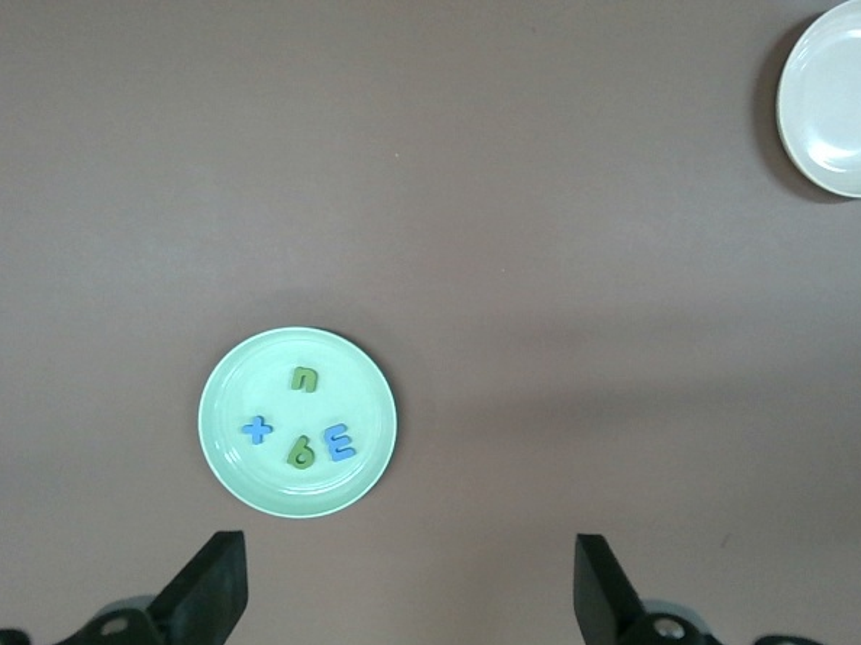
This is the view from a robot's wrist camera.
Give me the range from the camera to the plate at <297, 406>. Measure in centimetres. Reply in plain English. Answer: I'd estimate 59.0cm.
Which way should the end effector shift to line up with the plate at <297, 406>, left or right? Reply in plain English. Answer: That's left.
